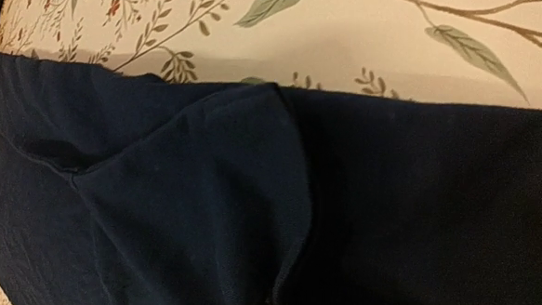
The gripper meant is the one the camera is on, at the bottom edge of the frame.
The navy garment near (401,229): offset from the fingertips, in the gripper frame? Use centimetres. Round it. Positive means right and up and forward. 4, 2, 1
